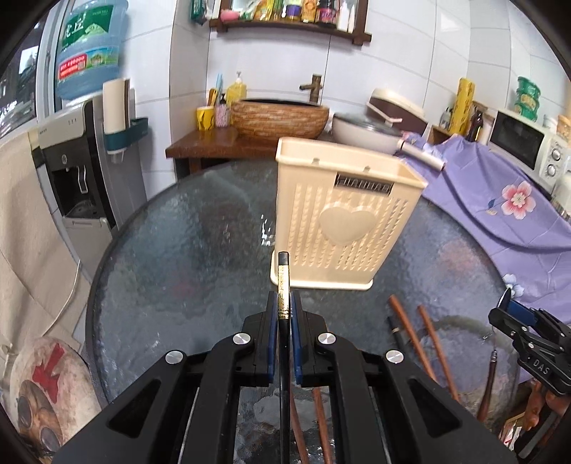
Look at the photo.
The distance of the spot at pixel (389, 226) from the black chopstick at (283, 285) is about 14 cm.
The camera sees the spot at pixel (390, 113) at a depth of 75 cm.
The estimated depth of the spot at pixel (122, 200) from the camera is 65 cm.
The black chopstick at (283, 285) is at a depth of 12 cm.
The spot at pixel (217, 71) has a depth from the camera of 82 cm.
